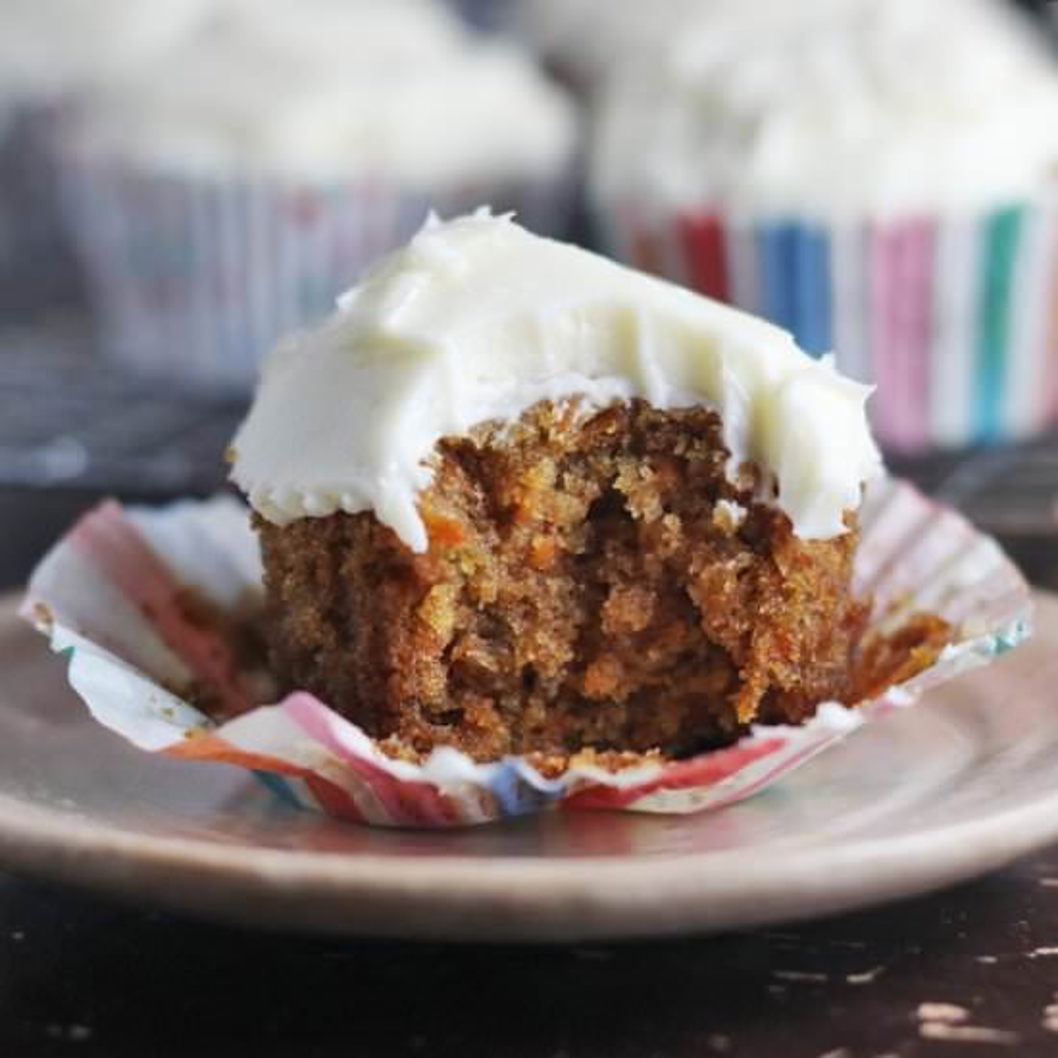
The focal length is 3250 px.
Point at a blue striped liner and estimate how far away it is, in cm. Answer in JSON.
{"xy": [995, 318], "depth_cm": 53.9}
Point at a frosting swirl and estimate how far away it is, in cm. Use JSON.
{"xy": [516, 356], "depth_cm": 32.2}
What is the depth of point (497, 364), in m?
0.321
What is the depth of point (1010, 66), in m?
0.537
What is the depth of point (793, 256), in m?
0.528
